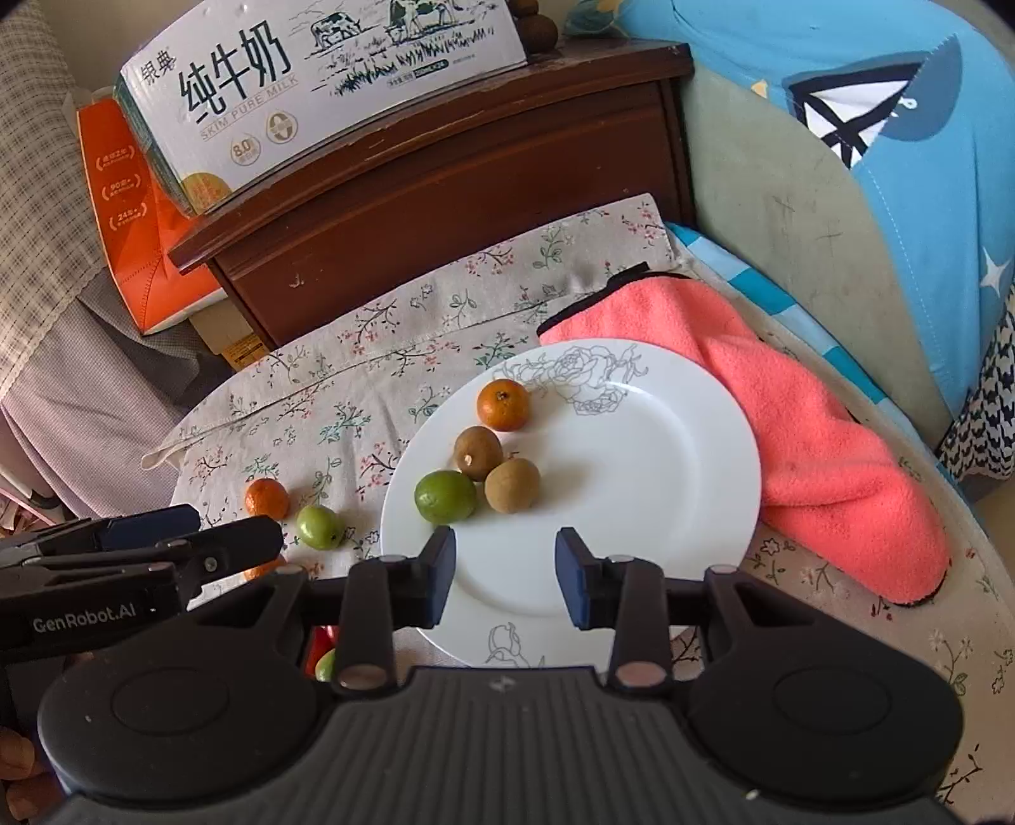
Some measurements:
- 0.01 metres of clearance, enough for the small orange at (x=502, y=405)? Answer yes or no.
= No
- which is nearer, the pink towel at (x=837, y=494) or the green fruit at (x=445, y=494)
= pink towel
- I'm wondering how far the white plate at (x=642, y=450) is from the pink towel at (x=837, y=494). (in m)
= 0.105
